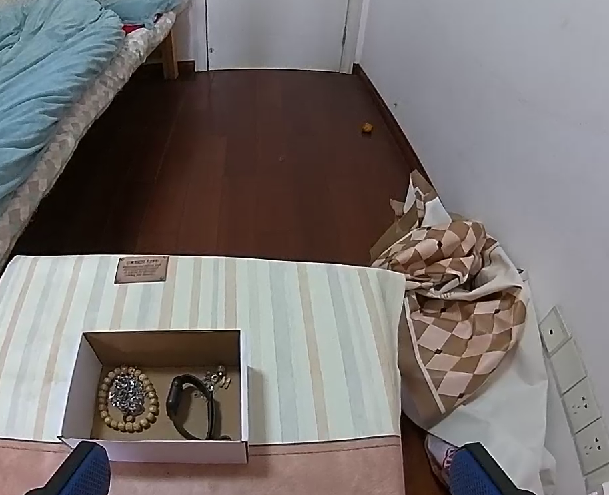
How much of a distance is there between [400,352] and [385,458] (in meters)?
0.443

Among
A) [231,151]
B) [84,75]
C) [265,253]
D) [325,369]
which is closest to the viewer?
[325,369]

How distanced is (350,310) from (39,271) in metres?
0.458

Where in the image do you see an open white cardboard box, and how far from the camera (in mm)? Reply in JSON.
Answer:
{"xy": [156, 450], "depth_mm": 322}

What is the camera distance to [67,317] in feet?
1.543

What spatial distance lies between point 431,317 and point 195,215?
82.6 cm

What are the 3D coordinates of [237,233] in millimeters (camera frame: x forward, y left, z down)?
(1271, 206, -45)

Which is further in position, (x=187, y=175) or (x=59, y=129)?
(x=187, y=175)

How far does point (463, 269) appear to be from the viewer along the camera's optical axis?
85.3cm

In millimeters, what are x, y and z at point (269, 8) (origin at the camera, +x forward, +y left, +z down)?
(2071, 171, -1390)

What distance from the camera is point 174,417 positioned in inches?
15.07

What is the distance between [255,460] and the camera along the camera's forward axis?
370 mm

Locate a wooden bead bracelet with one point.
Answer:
(106, 402)

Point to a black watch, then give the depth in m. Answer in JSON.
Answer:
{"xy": [189, 405], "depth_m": 0.404}

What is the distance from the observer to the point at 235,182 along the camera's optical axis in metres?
1.462

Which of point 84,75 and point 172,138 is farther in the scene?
point 172,138

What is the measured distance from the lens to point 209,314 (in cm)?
49.6

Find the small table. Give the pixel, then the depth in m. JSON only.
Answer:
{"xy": [316, 342], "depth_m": 0.482}

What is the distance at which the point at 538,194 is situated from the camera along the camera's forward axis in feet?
2.729

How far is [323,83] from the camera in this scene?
2.260m

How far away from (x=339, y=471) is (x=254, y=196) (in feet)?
3.732
